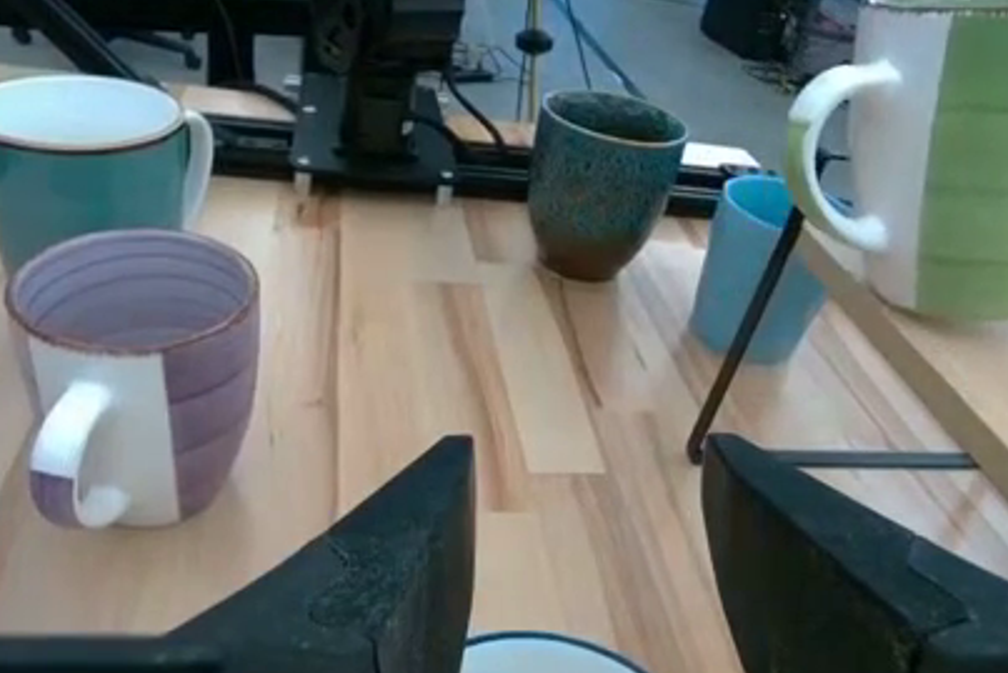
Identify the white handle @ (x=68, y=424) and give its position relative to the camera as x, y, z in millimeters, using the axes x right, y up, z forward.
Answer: [-148, -32, 265]
